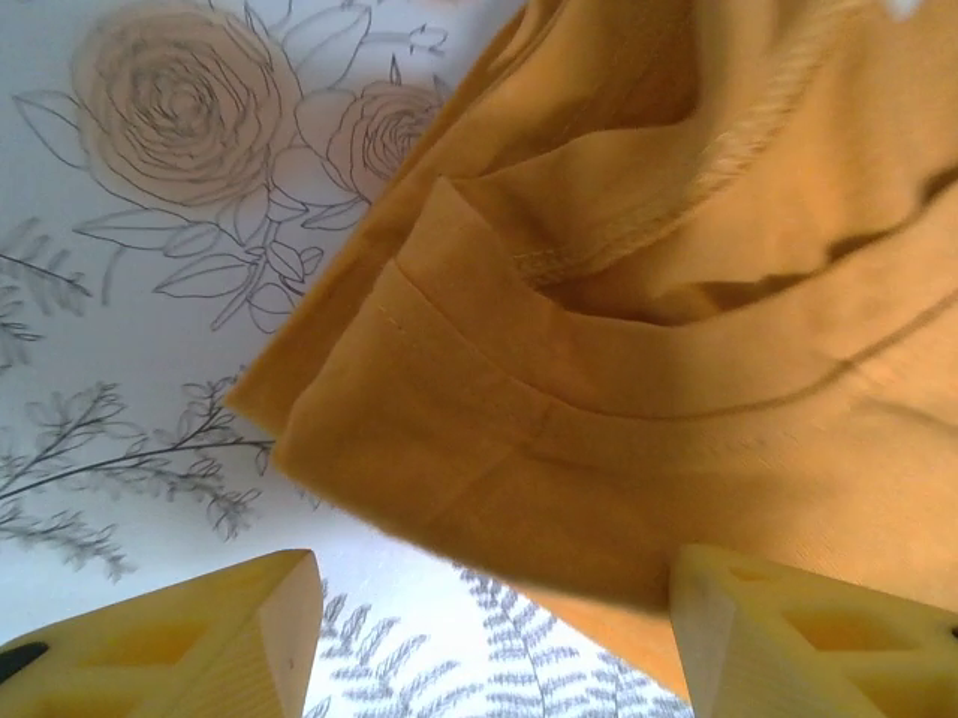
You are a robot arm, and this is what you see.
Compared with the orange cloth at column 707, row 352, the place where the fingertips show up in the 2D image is lower.
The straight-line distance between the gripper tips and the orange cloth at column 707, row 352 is 2 in.
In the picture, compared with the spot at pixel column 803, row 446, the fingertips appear lower.
